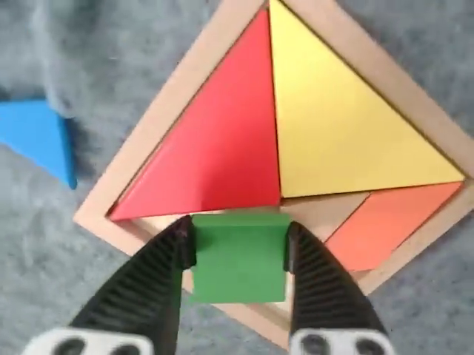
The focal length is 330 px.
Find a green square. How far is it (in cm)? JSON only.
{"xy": [238, 266], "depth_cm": 12.5}
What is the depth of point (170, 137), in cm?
12.0
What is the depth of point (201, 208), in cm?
13.0
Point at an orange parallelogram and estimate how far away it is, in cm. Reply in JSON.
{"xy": [385, 222], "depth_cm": 13.4}
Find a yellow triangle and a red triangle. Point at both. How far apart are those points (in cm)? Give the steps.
Yellow triangle: at (341, 126), depth ≈ 11.6 cm
Red triangle: at (221, 155), depth ≈ 12.2 cm
Difference across the image ≈ 4.3 cm
Depth difference = 12.2 - 11.6 = 0.6 cm
Distance = √(difference across the image² + depth difference²) = √(4.3² + 0.6²) = 4.3 cm
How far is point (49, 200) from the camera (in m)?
0.141
